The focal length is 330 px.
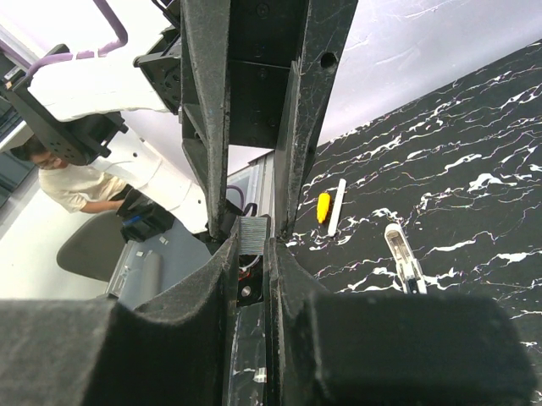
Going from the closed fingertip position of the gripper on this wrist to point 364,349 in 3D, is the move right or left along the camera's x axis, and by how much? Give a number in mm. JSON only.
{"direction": "right", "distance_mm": 17}

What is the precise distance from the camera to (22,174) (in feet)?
7.005

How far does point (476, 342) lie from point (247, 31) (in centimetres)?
16.4

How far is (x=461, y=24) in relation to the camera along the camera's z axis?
59.3 cm

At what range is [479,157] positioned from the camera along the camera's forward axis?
49.8 centimetres

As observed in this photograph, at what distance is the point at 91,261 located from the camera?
4.429 feet

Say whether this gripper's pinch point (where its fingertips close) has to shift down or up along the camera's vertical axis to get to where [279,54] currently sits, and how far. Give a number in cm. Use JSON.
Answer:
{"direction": "up", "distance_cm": 9.3}

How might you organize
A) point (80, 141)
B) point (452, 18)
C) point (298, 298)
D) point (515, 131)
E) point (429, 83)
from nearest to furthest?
point (298, 298) < point (80, 141) < point (515, 131) < point (452, 18) < point (429, 83)

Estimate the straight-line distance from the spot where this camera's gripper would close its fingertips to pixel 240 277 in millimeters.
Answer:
500

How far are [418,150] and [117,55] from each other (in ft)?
1.591

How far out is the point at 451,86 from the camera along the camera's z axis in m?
0.625

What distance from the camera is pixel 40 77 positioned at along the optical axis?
357mm

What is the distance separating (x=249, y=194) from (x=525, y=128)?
0.541 meters

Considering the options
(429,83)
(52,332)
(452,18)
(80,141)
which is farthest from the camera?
(429,83)

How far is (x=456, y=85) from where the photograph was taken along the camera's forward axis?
2.031ft

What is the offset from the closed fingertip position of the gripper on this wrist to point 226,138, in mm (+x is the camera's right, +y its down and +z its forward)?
(-12, -46, -4)

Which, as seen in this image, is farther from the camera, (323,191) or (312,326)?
(323,191)

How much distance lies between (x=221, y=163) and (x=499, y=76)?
634 mm

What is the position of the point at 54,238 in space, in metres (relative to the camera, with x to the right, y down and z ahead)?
(-1.318, 0.194, 2.004)

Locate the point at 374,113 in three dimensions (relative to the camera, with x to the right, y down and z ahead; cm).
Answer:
(22.1, -19.8, 71.2)

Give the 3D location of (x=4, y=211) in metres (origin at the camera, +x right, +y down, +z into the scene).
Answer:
(-1.539, 0.033, 1.898)

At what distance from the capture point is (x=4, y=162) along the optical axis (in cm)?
208.1

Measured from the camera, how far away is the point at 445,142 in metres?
0.553

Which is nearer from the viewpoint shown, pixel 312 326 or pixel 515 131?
pixel 312 326

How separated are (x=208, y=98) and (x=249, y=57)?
0.044m

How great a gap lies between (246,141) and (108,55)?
221 mm
